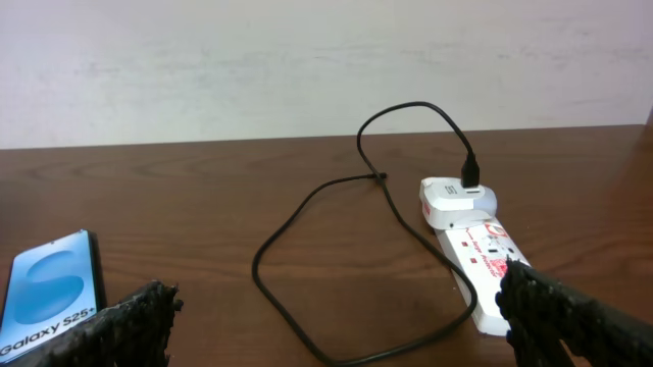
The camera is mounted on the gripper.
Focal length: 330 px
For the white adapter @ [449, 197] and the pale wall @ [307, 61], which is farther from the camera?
the pale wall
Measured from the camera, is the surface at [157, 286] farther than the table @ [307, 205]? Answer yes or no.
no
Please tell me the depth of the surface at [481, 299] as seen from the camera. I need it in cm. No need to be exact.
26 centimetres
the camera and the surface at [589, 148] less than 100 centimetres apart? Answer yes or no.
yes
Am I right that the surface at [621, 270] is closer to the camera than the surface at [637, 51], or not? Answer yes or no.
yes
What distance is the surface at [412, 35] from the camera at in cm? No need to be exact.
52 centimetres
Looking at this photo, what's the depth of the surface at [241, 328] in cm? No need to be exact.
28 centimetres
